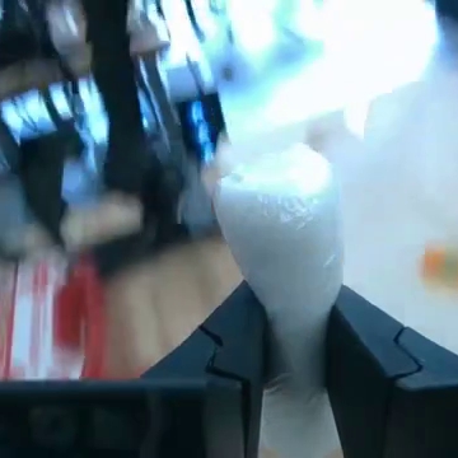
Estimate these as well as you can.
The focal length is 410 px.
Question: Which way do you tap the white roll, right or left in this view, to open the gap between it and the small orange bottle @ (x=451, y=265)?
Answer: left

Question: If this photo is mirrored horizontally, which side of the white roll will the small orange bottle @ (x=451, y=265) be on, right or left?
Answer: left

Question: If a sensor reports each object's distance from the lens in meters, which reading would be lower, the white roll or the small orange bottle @ (x=451, y=265)?
Answer: the white roll

